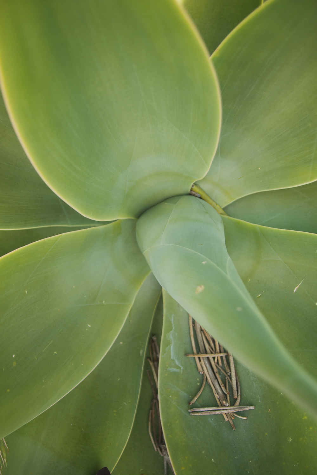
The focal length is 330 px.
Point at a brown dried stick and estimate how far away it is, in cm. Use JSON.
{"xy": [208, 365], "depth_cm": 31.0}
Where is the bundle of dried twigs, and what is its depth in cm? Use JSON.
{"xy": [213, 376], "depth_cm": 30.6}
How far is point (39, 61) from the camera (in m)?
0.171
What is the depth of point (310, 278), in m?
0.265
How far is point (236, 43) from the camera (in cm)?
22.5
